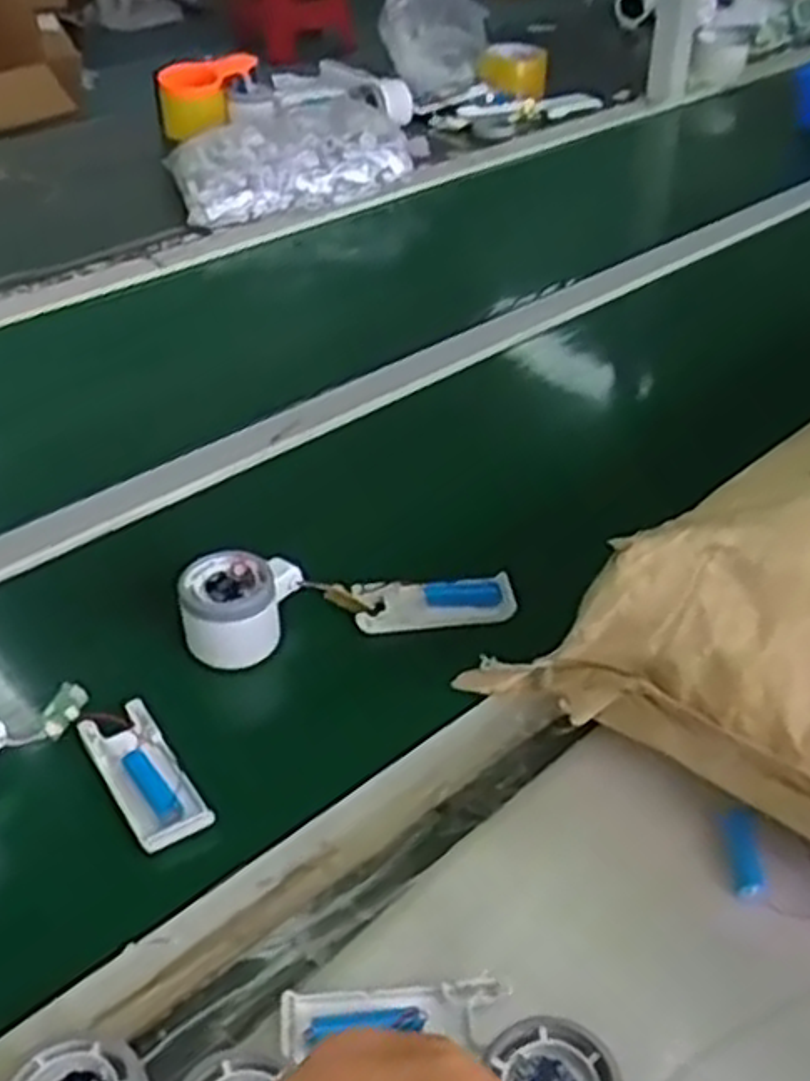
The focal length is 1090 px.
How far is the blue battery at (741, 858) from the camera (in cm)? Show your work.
Edges: (736, 806), (749, 897)
Physical size: about 4.8 cm
Size in pixels = sqrt((749 - 736)^2 + (897 - 806)^2) = 92 px
Distance from the camera = focal length * physical size / size in pixels = 1090 * 4.8 / 92 = 56.9 cm
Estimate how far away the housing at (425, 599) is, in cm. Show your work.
Edges: (355, 615), (516, 598)
Physical size: about 10.8 cm
Size in pixels = sqrt((516 - 355)^2 + (615 - 598)^2) = 162 px
Distance from the camera = focal length * physical size / size in pixels = 1090 * 10.8 / 162 = 72.7 cm
